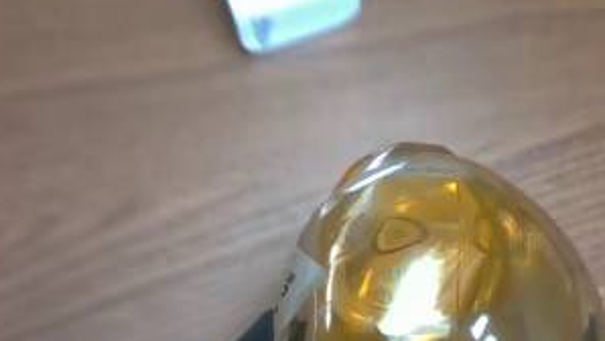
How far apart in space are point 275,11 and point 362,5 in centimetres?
8.9

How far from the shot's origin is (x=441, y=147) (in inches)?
18.61

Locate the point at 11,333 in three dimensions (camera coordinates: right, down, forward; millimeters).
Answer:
(-174, 98, 452)

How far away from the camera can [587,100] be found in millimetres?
480

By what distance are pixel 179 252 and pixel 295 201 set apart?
81 mm

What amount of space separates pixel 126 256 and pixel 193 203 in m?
0.05

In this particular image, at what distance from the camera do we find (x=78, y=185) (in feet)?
1.54

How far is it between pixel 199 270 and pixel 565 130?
10.99 inches

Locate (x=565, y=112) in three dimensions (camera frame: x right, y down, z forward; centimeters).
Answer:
(20.0, -4.3, 47.8)

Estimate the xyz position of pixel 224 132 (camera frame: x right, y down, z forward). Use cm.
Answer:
(-5.2, -2.7, 47.8)

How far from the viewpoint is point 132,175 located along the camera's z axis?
47.2cm

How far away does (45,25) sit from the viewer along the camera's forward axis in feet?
1.63

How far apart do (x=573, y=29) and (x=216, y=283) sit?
1.076 feet

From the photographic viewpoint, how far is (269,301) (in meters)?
0.45

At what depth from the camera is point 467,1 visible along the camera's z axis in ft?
1.63

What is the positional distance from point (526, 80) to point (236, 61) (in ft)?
0.71

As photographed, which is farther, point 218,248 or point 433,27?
point 433,27

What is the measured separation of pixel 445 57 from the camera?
48.8cm

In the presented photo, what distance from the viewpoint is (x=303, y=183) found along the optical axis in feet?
1.54
